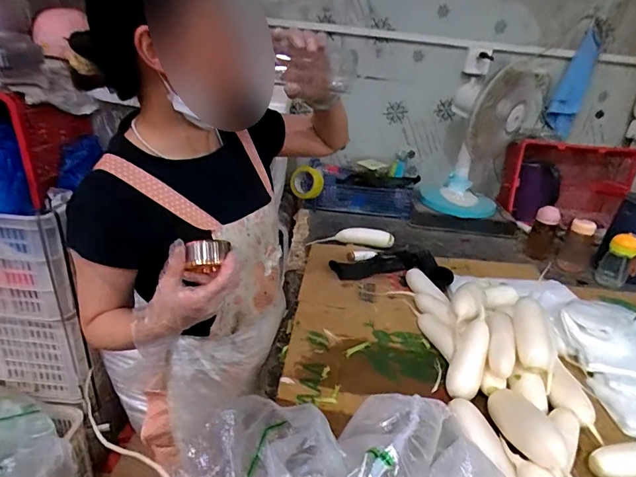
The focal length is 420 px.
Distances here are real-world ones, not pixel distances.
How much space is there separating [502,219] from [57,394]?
1.61 meters

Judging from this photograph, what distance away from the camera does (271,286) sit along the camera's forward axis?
830mm

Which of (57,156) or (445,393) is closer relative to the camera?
(445,393)

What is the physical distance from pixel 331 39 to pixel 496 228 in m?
0.86

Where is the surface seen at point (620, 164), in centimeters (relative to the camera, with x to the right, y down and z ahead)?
(117.6, -28.7, 164.9)

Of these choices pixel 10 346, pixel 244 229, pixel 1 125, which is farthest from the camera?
pixel 10 346

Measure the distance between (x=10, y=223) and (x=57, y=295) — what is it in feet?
0.76

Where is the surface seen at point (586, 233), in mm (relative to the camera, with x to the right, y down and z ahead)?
(802, -15, 1268)

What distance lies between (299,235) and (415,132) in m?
0.69

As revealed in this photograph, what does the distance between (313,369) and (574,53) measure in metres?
1.45

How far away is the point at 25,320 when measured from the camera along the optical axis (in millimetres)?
1266

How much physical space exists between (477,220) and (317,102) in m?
0.95

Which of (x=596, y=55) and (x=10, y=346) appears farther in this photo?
(x=596, y=55)

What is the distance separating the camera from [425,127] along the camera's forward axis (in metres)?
1.67

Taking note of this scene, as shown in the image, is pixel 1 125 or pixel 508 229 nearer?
pixel 1 125

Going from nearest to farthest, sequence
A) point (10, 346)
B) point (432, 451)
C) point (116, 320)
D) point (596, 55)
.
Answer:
point (432, 451), point (116, 320), point (10, 346), point (596, 55)

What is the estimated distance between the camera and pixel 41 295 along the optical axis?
1.21 metres

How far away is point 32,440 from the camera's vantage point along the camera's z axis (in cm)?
120.9

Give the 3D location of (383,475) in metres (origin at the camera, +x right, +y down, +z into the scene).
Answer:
(0.074, 0.267, 0.477)

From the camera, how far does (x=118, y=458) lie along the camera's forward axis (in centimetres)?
148.9

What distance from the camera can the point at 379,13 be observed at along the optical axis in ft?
4.65

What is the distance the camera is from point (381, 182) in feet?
4.93

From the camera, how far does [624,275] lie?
4.040ft
